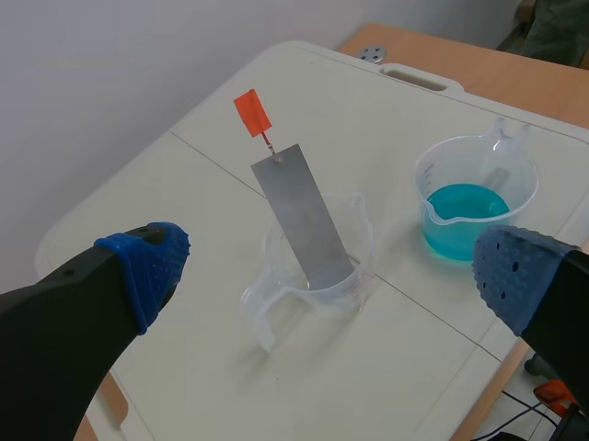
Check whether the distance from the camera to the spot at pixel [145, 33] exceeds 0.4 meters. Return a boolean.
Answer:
True
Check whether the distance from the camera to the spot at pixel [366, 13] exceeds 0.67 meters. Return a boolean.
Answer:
True
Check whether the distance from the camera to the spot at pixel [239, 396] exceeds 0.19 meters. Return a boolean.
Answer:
True
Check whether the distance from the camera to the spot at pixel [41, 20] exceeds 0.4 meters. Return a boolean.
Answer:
True
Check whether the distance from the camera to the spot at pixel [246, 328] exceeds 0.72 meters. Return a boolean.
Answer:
False
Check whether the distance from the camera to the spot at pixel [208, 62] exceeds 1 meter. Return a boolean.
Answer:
False
